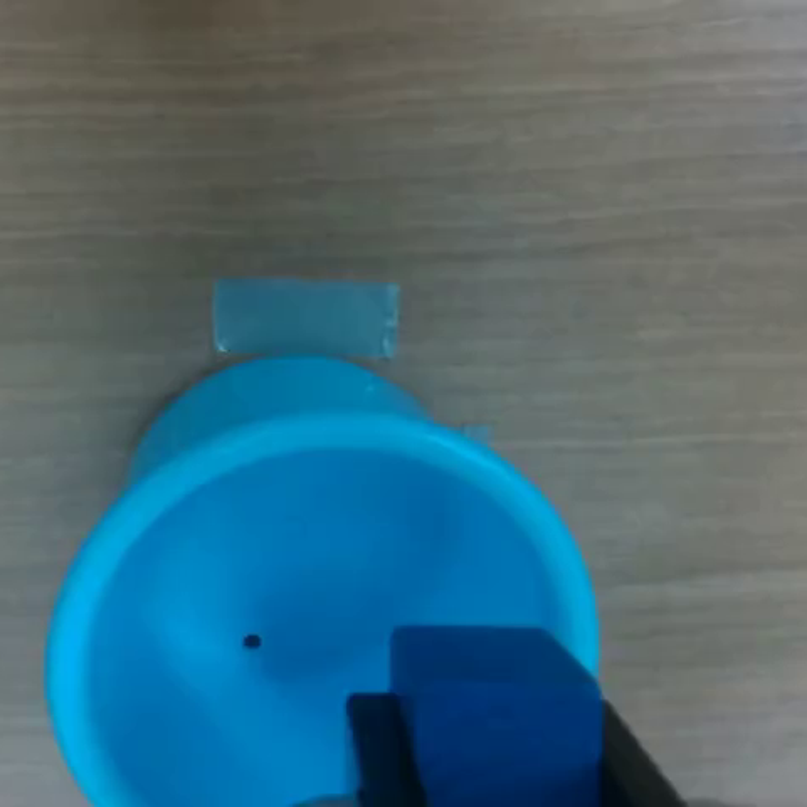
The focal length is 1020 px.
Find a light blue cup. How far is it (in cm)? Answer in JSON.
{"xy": [300, 516], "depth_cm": 25.4}
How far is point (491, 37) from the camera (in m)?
0.23
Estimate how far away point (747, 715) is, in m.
0.29
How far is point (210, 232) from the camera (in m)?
0.23
